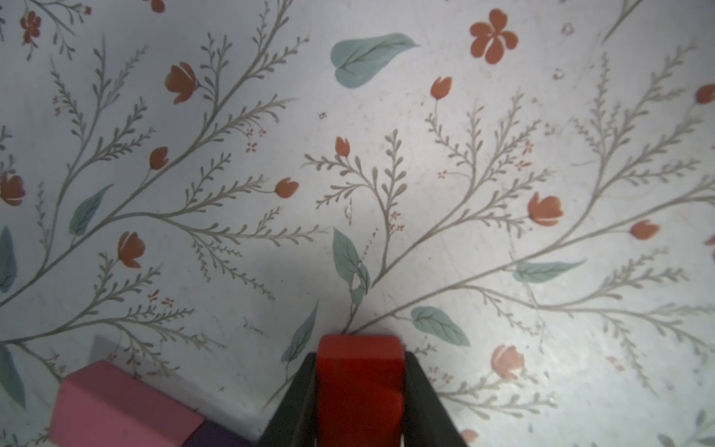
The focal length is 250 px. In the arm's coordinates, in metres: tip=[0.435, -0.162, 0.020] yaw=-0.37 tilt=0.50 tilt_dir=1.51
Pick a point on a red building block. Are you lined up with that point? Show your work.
Red building block: at (359, 386)
Going straight down, the gripper lands at: (357, 364)
Error right in the image ≈ 0.002 m
Error up in the image ≈ 0.000 m
Image right, in the arm's axes = (cos(yaw), sin(yaw)) = (cos(-0.37), sin(-0.37)) = (0.932, -0.362)
Image up, in the arm's axes = (-sin(yaw), cos(yaw)) = (0.362, 0.932)
Move = error right * image right + error up * image up = 0.002 * (0.932, -0.362) + 0.000 * (0.362, 0.932) = (0.002, -0.001) m
New position = tip + move = (0.435, -0.162) + (0.002, -0.001) = (0.437, -0.163) m
Length of the move = sqrt(0.002^2 + (-0.001)^2) = 0.002 m
Lined up (within 0.02 m)? 0.002 < 0.02, so yes
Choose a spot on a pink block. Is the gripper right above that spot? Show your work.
Pink block: at (116, 402)
Going straight down, the gripper lands at: (357, 364)
Error right in the image ≈ -0.101 m
Error up in the image ≈ -0.019 m
Image right, in the arm's axes = (cos(yaw), sin(yaw)) = (cos(-0.37), sin(-0.37)) = (0.932, -0.362)
Image up, in the arm's axes = (-sin(yaw), cos(yaw)) = (0.362, 0.932)
Move = error right * image right + error up * image up = -0.101 * (0.932, -0.362) + (-0.019) * (0.362, 0.932) = (-0.101, 0.019) m
New position = tip + move = (0.435, -0.162) + (-0.101, 0.019) = (0.334, -0.143) m
Length of the move = sqrt((-0.101)^2 + 0.019^2) = 0.103 m
Lined up (within 0.02 m)? 0.103 >= 0.02, so no
